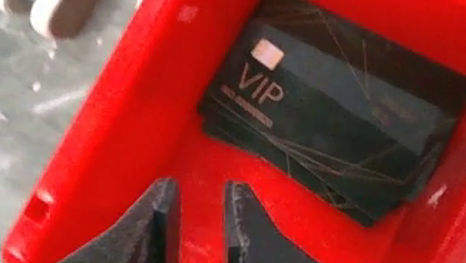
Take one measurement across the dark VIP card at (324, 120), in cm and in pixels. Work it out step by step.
True span: about 6.5 cm
Endpoints: (296, 179), (369, 32)
Apparent span = sqrt((369 - 296)^2 + (179 - 32)^2) = 164 px
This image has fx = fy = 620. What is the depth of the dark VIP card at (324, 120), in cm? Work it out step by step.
Distance from the camera = focal length * true span / apparent span = 620 * 6.5 / 164 = 24.6 cm
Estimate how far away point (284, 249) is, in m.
0.10
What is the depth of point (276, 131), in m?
0.25
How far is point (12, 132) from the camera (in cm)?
27.6
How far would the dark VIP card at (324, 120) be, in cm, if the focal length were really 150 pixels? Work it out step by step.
Distance from the camera = focal length * true span / apparent span = 150 * 6.5 / 164 = 5.9 cm
